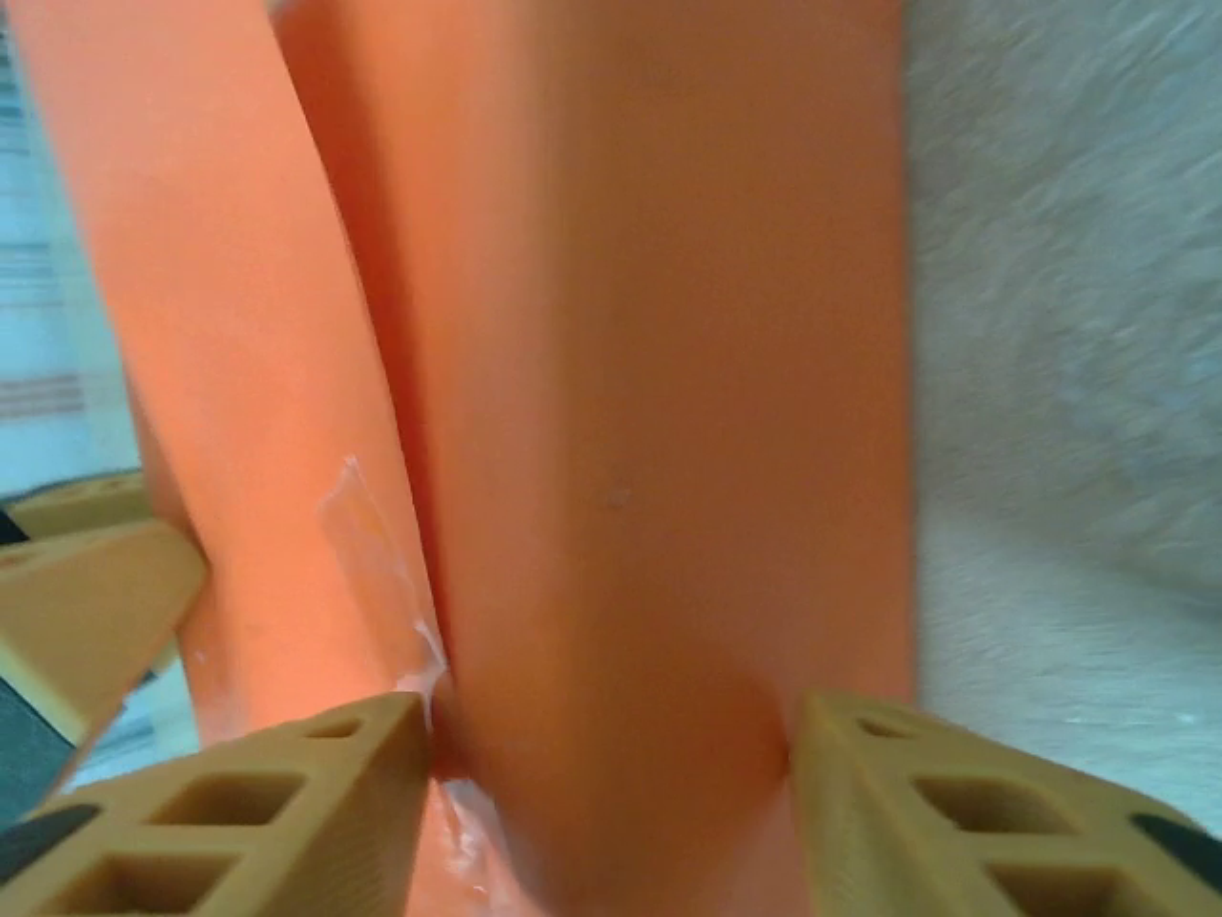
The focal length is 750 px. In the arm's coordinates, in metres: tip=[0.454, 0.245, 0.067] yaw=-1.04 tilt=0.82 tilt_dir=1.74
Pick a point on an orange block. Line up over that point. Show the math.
Orange block: pixel (621, 209)
Going straight down, the gripper lands at: (612, 725)
Error right in the picture ≈ 0.002 m
Error up in the picture ≈ 0.061 m
Picture right, in the arm's axes = (cos(yaw), sin(yaw)) = (cos(-1.04), sin(-1.04)) = (0.506, -0.862)
Picture up, in the arm's axes = (-sin(yaw), cos(yaw)) = (0.862, 0.506)
Move = error right × picture right + error up × picture up = 0.002 × (0.506, -0.862) + 0.061 × (0.862, 0.506) = (0.054, 0.029) m
Goal = tip + move = (0.454, 0.245) + (0.054, 0.029) = (0.508, 0.274) m
Length of the move = √(0.054² + 0.029²) = 0.061 m
Lined up already (within 0.02 m)? 0.061 ≥ 0.02, so no
